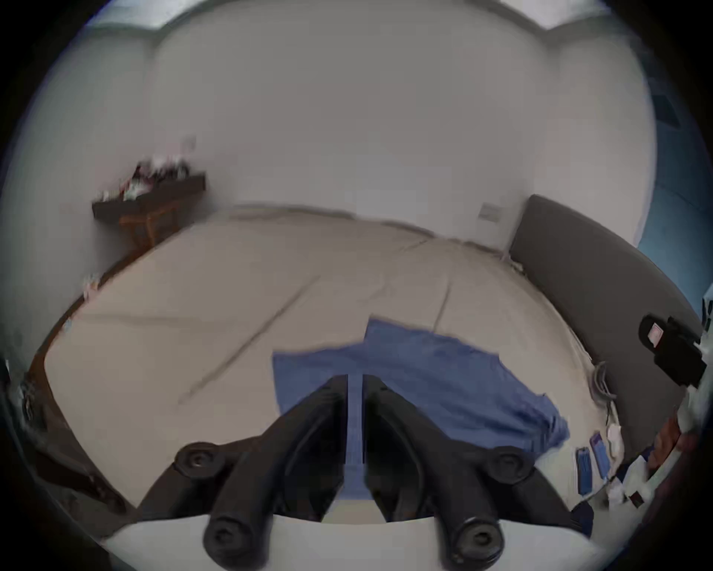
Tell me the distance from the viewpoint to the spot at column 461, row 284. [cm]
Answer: 76.3 cm.
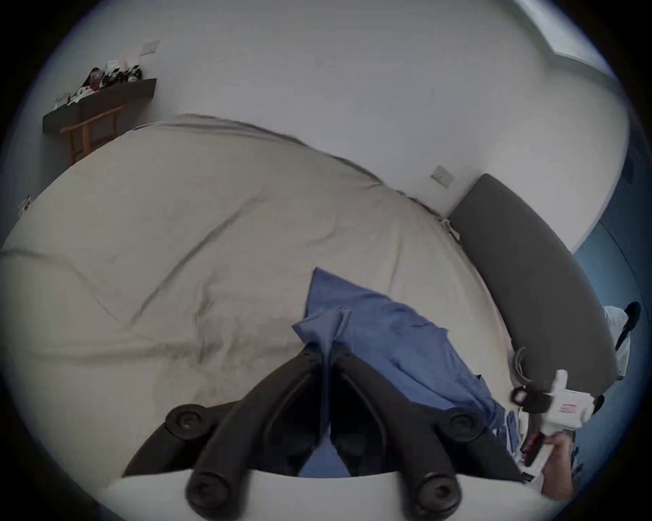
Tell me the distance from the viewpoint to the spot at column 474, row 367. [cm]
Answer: 38.8 cm.
